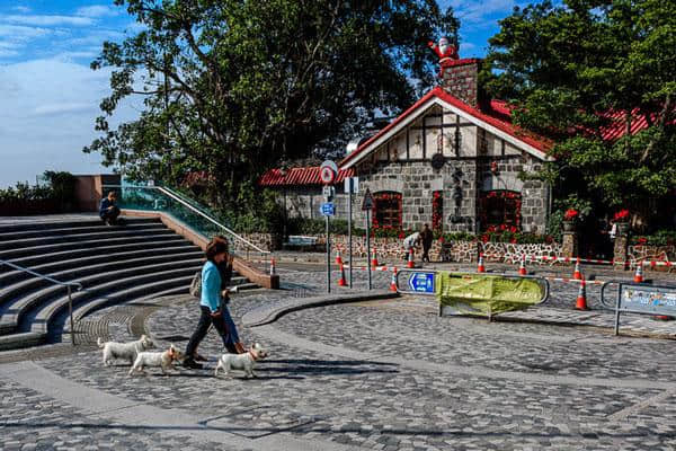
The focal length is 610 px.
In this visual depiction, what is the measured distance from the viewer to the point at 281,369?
9.10 metres

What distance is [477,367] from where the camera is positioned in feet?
30.4

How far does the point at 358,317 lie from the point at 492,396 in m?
6.01

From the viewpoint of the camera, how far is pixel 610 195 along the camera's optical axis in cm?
2191

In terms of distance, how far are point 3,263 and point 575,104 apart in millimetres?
18963

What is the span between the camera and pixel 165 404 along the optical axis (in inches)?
291

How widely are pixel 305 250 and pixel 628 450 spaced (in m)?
25.1

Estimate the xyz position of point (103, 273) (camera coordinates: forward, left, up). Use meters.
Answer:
(15.95, 6.12, -1.25)

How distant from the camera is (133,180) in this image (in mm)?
34375

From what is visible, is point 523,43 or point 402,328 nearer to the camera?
point 402,328

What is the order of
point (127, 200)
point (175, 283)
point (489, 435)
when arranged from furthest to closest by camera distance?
point (127, 200) > point (175, 283) > point (489, 435)

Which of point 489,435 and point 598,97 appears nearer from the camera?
point 489,435

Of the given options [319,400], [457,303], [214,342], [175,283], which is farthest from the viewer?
[175,283]

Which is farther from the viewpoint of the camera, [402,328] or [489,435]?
[402,328]

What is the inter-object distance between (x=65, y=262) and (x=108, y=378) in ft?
26.2

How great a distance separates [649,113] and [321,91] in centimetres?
1725

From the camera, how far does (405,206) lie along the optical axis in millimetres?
27875

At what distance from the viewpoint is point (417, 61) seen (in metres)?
37.6

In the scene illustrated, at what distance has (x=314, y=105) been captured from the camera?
33531 millimetres

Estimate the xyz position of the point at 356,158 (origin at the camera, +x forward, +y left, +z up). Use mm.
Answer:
(28875, -877, 3161)

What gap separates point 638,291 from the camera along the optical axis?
1167 centimetres

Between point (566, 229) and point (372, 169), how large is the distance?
9.46 meters

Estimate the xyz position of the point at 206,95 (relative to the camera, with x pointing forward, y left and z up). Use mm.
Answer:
(32719, 7013, 6953)
